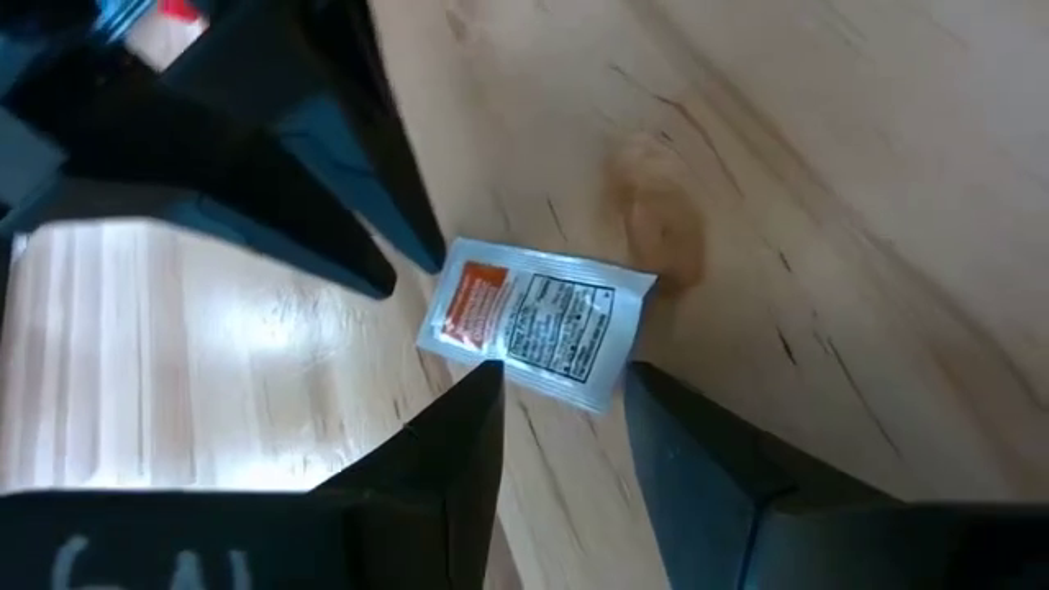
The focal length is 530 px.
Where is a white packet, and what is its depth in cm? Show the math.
Pixel: (536, 310)
Endpoints: (510, 379), (556, 255)
Size in the image = sqrt((556 - 510)^2 + (379 - 255)^2) = 132 px
Real size: about 2.7 cm
Depth = focal length * real size / size in the image = 530 * 2.7 / 132 = 10.8 cm
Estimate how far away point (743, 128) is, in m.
0.090
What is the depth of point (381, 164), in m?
0.116
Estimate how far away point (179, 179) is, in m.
0.102
